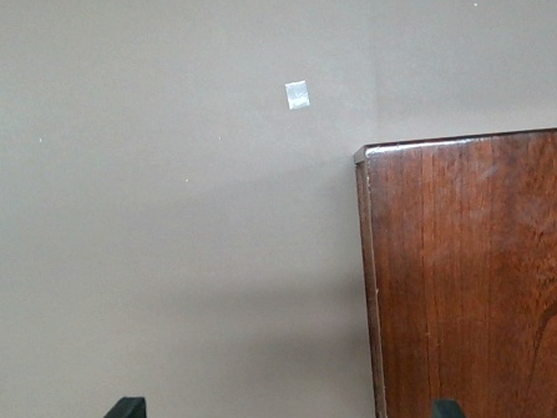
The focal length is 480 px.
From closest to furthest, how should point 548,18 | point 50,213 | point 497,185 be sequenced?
point 497,185 → point 548,18 → point 50,213

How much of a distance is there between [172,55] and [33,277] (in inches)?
12.71

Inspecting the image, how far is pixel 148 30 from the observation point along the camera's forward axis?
58.3 cm

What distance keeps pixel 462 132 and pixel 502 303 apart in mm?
256

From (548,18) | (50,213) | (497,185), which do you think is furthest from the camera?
(50,213)

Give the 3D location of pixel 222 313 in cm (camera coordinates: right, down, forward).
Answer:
(-6.8, 13.0, 60.0)

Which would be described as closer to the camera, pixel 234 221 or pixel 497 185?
pixel 497 185

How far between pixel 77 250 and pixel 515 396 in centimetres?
51.0

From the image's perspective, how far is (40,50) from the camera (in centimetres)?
59.8

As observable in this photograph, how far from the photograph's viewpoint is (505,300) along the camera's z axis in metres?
0.36

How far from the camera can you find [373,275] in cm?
38.5

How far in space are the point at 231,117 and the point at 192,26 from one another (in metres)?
0.11

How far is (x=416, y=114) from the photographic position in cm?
55.8

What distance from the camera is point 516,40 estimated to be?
54.0 centimetres

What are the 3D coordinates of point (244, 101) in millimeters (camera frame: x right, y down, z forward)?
(-38, -125, 578)

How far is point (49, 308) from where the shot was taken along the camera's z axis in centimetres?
62.3

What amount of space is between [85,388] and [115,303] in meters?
0.12

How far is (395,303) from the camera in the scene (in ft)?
1.22

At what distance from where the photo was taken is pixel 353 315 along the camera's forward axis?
58.4 centimetres

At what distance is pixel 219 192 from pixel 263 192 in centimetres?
5.3

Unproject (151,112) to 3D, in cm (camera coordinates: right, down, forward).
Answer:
(-14.9, -11.3, 59.1)

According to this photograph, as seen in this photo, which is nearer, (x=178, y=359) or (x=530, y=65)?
(x=530, y=65)

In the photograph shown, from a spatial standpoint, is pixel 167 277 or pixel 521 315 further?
pixel 167 277
